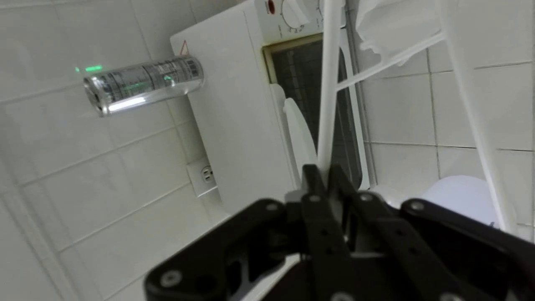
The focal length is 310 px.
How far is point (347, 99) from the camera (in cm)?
49.7
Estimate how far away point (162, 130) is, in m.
0.558
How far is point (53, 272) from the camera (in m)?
0.468
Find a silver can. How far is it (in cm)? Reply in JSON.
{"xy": [131, 87], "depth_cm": 40.9}
